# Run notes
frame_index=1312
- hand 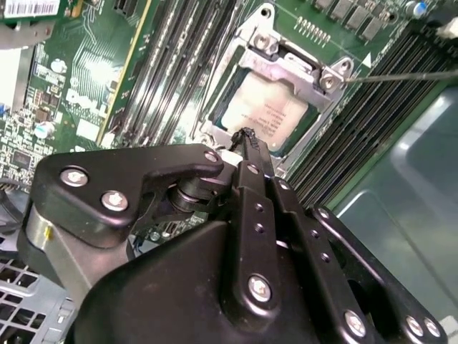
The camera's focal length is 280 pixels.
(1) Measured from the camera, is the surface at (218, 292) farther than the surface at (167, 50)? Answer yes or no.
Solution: No
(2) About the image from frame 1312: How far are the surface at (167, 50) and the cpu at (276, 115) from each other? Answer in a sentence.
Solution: The real-world distance between the surface at (167, 50) and the cpu at (276, 115) is approximately 0.074 m.
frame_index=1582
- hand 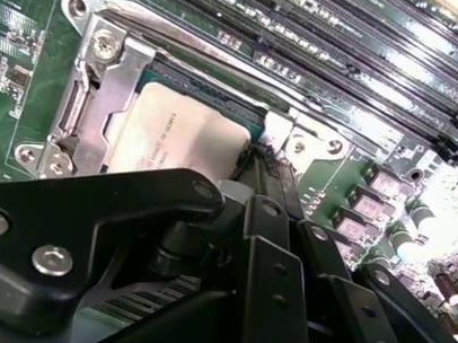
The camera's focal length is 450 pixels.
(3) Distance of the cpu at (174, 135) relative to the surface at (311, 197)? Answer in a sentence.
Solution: A straight line from the surface at (311, 197) to the cpu at (174, 135) would be 0.056 m long.
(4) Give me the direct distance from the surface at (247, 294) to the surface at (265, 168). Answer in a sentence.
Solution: In the real scene, the surface at (247, 294) and the surface at (265, 168) are separated by 0.076 m, point to point.
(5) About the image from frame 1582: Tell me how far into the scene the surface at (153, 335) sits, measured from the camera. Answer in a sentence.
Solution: The depth of the surface at (153, 335) is 0.071 m.
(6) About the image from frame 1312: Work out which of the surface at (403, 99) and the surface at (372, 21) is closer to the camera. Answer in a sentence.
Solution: The nearer to the camera, of the surface at (403, 99) and the surface at (372, 21), is the surface at (372, 21).
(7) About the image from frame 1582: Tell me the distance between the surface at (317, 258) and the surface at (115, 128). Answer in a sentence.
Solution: The segment joining the surface at (317, 258) and the surface at (115, 128) has a length of 0.081 m.
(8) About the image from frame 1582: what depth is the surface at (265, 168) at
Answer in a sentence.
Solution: The surface at (265, 168) sits 0.151 m from the camera.
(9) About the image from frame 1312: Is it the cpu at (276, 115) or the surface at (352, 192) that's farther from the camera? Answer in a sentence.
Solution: Between the surface at (352, 192) and the cpu at (276, 115), the one that lies farther from the camera is the surface at (352, 192).
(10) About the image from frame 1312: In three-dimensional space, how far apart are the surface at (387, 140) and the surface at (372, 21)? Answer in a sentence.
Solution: From the surface at (387, 140) to the surface at (372, 21) it is 0.079 m.
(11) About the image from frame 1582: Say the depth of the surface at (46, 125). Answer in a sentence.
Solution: The depth of the surface at (46, 125) is 0.159 m.
